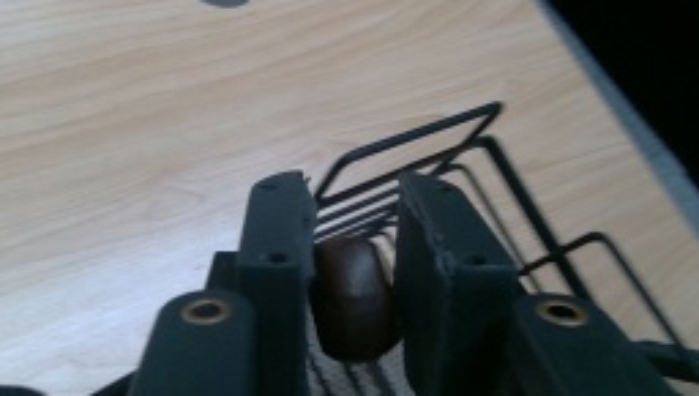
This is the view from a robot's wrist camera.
### Okay, how far behind point x=17, y=222 does point x=135, y=47 sit? Roughly is fine.
How much farther point x=135, y=47 is than point x=17, y=222 from the camera: 7 centimetres.

### Please report the distance between the lens and point x=165, y=80. Roughly is fine.
The camera is separated from point x=165, y=80 by 32 centimetres.

### Is the brown stick @ x=353, y=299 nearer than 20 centimetres to the camera or not? Yes or no?
yes

### Tell me the distance from the viewpoint to point x=154, y=315. Roughly is fine.
Point x=154, y=315 appears at a camera distance of 26 centimetres.

